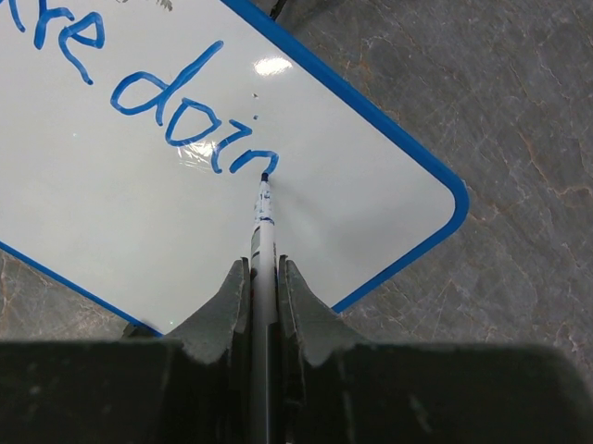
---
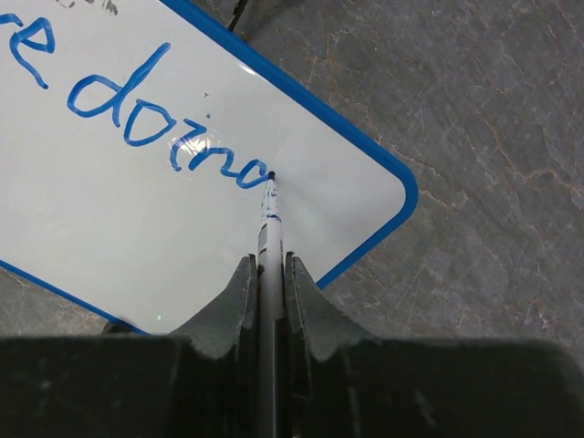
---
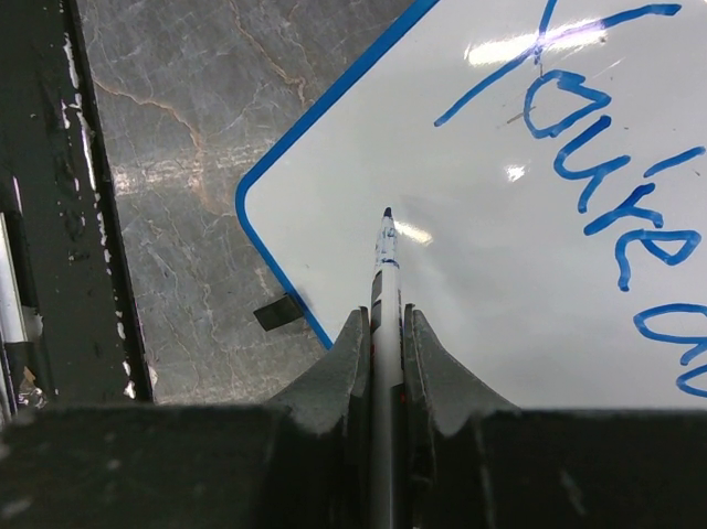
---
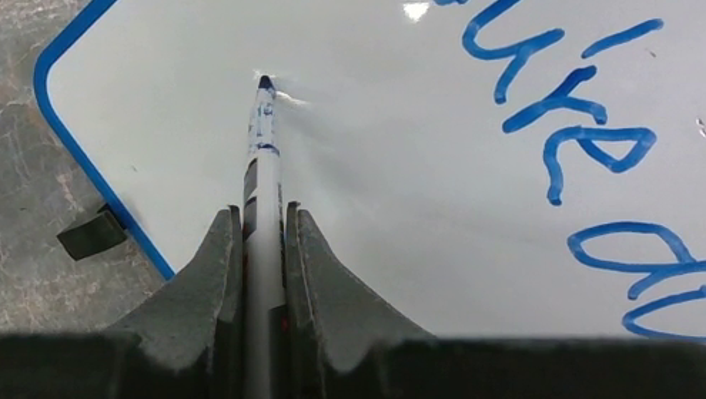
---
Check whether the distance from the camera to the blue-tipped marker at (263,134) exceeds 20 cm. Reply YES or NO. NO
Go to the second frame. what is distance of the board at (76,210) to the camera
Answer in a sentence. It's roughly 21.5 cm from the lens.
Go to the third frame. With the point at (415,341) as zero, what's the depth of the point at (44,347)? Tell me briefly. Around 16.0 cm, I think.
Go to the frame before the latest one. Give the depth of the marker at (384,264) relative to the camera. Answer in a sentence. That's 15.8 cm.
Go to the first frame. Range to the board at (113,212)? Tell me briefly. Estimated at 21.4 cm.
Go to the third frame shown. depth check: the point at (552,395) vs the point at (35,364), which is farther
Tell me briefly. The point at (35,364), by depth.
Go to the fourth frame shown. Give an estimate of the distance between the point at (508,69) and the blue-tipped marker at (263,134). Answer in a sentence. I get 6.5 cm.
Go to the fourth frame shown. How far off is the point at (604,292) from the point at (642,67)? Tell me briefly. Close to 6.5 cm.
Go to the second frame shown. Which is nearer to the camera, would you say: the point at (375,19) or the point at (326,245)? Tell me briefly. The point at (326,245), I think.
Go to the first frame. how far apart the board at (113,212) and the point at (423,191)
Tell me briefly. About 16.0 cm.
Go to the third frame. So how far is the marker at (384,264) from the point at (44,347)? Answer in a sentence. I'd say 21.2 cm.
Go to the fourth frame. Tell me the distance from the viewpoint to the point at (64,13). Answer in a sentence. I'd estimate 23.6 cm.
